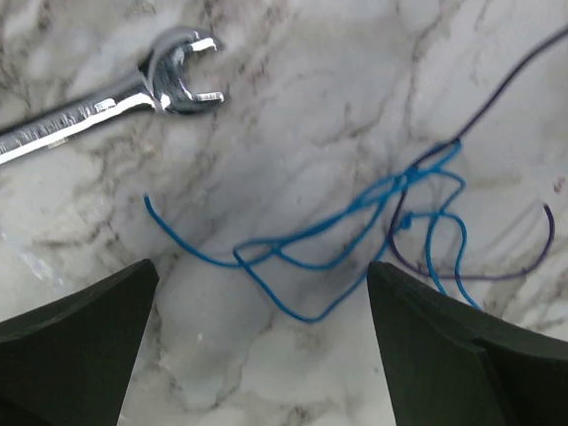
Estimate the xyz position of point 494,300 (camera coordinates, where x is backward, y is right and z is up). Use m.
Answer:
(-0.182, 0.099, -0.041)

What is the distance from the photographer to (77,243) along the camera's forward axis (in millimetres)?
145

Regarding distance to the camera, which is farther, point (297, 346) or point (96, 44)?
point (297, 346)

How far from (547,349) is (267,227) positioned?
10.5cm

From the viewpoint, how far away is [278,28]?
0.141 m

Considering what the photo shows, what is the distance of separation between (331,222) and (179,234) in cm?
6.1

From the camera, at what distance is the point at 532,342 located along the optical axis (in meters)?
0.074

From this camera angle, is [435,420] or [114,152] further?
[114,152]

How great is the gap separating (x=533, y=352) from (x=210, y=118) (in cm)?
12.0

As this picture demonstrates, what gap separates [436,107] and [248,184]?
0.268ft

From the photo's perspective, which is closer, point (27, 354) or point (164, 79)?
point (27, 354)

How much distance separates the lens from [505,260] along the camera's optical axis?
0.178m

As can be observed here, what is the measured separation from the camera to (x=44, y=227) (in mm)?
142

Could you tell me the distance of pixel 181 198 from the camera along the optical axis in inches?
5.83

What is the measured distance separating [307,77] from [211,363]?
0.123m

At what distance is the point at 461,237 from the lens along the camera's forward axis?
172mm

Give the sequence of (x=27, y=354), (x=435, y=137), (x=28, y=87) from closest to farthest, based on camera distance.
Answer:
1. (x=27, y=354)
2. (x=28, y=87)
3. (x=435, y=137)

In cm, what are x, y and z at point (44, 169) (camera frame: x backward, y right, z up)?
(-13.8, -8.6, 1.5)

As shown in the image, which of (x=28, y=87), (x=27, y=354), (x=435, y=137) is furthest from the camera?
(x=435, y=137)

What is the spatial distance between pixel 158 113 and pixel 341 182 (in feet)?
0.245

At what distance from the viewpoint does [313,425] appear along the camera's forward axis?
0.591 feet

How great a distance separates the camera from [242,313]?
0.532 feet

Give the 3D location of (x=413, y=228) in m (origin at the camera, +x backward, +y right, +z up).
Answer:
(-0.167, 0.056, -0.007)
